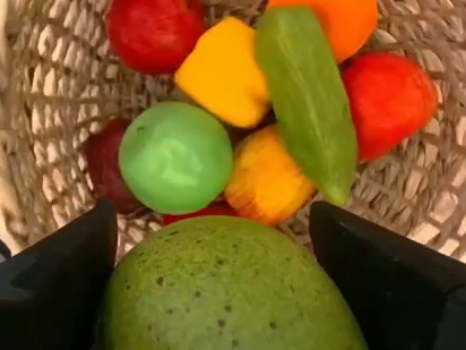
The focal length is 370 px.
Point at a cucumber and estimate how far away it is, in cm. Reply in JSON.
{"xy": [294, 57], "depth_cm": 21.6}
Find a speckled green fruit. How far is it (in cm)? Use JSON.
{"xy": [218, 289], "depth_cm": 7.1}
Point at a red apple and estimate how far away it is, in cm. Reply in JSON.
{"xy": [156, 20], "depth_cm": 26.9}
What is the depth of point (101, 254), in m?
0.088
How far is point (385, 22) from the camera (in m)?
0.277
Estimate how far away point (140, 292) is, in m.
0.075
